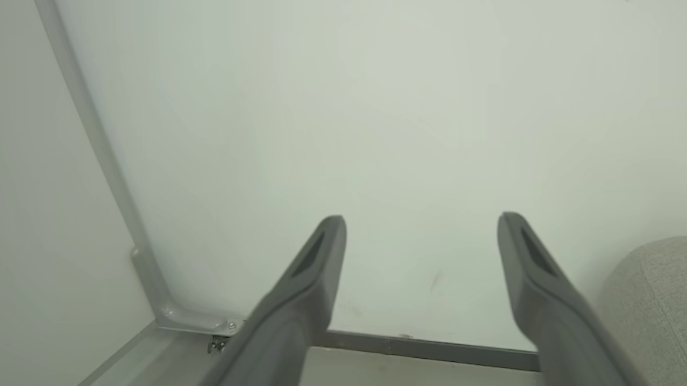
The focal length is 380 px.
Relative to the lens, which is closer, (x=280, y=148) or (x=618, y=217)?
(x=618, y=217)

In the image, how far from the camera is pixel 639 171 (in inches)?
17.78

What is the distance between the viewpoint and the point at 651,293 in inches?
13.78

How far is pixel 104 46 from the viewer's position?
70.4cm

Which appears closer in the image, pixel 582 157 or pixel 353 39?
pixel 582 157

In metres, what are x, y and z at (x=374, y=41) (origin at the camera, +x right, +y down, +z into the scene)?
(0.044, -0.204, 0.526)

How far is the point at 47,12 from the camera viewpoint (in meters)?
0.69

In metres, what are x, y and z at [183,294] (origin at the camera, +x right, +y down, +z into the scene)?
(-0.356, 0.230, 0.914)

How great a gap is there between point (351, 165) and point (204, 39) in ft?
0.95

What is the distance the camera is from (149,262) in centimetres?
85.3

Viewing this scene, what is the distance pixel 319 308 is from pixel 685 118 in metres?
0.54

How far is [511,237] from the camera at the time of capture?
0.09 metres

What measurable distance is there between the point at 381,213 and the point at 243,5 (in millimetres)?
365

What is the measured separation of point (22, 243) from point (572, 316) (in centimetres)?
81.0

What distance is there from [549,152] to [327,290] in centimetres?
49.5

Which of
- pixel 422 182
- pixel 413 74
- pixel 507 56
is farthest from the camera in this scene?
pixel 422 182

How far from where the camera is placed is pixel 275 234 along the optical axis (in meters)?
0.74

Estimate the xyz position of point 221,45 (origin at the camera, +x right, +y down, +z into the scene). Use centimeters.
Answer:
(-17.9, -22.2, 62.0)

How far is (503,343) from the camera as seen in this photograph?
65.5 centimetres

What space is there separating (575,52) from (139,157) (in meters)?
0.75

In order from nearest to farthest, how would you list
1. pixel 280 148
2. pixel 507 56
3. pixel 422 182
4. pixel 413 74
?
pixel 507 56, pixel 413 74, pixel 422 182, pixel 280 148

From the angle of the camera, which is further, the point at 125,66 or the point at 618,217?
the point at 125,66

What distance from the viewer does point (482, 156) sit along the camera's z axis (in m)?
0.53
